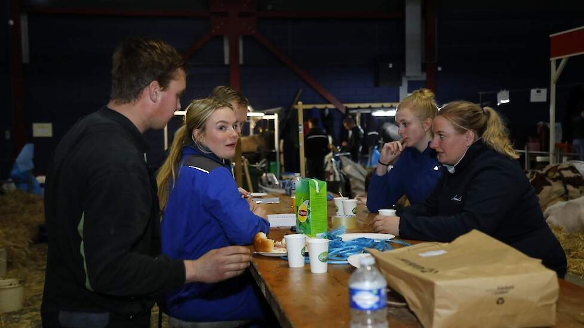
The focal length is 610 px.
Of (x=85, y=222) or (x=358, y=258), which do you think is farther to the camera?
(x=358, y=258)

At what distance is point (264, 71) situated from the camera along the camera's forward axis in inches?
546

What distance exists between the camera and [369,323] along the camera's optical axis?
4.58ft

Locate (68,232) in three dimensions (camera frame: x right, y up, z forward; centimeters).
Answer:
(-63, -19, 170)

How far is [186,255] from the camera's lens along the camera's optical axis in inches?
98.3

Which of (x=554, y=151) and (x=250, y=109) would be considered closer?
(x=554, y=151)

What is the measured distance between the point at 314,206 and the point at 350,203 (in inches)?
32.6

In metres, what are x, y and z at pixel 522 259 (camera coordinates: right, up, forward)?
(0.54, -0.23, 1.43)

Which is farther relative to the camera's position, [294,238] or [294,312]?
[294,238]

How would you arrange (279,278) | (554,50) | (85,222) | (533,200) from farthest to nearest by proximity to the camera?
(554,50), (533,200), (279,278), (85,222)

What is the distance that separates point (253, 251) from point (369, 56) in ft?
40.4

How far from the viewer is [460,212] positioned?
2.43 meters

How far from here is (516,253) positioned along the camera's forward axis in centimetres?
147

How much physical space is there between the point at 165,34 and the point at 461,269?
42.9 ft

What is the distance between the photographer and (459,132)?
8.52 ft

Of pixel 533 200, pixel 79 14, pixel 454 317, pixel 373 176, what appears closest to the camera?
pixel 454 317

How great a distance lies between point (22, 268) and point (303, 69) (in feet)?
28.8

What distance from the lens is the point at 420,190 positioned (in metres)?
3.48

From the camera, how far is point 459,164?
258cm

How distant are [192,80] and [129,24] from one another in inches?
73.2

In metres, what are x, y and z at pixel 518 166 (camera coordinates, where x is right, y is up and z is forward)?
(0.91, -0.01, 2.44)

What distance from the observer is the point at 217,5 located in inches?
533

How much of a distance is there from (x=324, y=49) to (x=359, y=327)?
13140mm
